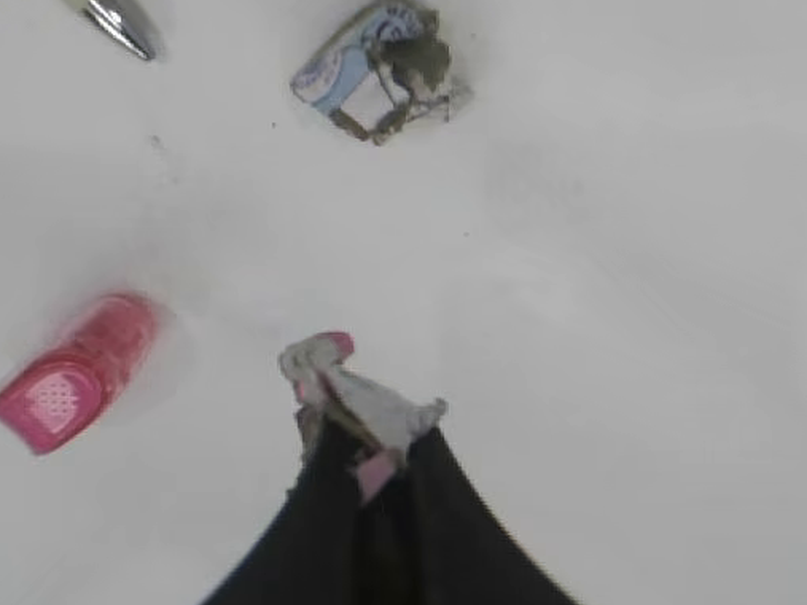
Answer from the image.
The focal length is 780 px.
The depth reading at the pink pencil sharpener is 17.3 cm.
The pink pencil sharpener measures 1.7 cm across.
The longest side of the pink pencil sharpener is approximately 4.4 cm.
